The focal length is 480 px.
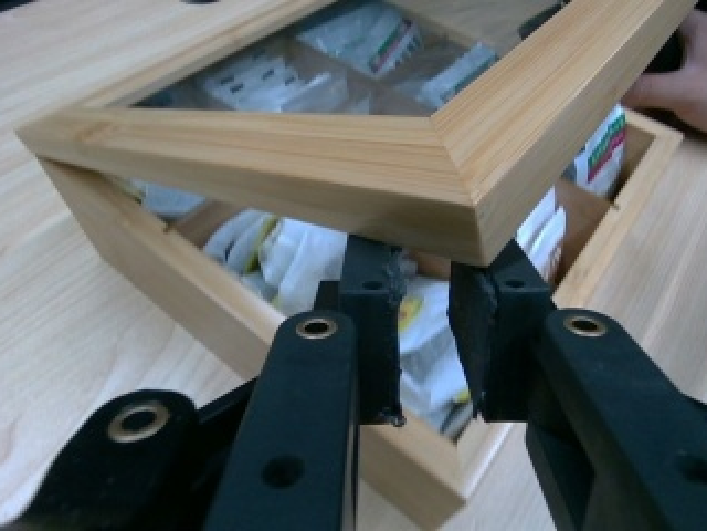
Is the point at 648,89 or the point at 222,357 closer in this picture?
the point at 222,357

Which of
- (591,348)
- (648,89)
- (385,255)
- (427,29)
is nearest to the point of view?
(591,348)

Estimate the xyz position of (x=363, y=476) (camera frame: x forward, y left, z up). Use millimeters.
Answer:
(206, -5, -91)

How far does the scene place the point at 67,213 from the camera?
0.984 ft

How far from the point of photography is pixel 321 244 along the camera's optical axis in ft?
0.669

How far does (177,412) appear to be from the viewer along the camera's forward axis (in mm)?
63

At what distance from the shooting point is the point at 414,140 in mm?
96

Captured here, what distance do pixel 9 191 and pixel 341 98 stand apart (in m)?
0.213

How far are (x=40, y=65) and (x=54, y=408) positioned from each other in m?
0.291

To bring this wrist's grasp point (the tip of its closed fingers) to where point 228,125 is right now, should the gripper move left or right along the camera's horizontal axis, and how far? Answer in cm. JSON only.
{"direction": "left", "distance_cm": 5.3}

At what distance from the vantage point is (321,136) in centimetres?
10.8

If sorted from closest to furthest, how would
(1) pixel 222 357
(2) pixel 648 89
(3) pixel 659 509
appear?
1. (3) pixel 659 509
2. (1) pixel 222 357
3. (2) pixel 648 89

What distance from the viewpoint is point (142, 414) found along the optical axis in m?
0.064

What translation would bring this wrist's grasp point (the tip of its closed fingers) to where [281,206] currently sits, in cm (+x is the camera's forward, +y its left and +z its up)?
(0.4, 3.5, 1.6)

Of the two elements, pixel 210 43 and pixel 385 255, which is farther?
pixel 210 43

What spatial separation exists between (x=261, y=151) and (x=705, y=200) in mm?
343

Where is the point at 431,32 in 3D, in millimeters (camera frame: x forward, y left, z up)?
(297, -50, 146)

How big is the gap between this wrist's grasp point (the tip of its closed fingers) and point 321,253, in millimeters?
99

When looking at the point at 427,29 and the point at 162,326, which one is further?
the point at 427,29

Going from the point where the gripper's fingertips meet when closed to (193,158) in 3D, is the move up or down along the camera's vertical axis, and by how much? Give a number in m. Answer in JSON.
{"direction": "up", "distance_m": 0.030}

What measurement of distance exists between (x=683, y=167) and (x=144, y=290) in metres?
0.377

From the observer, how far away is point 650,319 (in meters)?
0.262

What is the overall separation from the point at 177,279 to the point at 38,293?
4.64 inches

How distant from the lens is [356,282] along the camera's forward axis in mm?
84

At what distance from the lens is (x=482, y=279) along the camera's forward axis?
85mm

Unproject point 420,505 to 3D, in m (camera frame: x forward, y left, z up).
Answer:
(0.177, -0.025, -0.089)

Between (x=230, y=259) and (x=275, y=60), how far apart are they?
143 mm
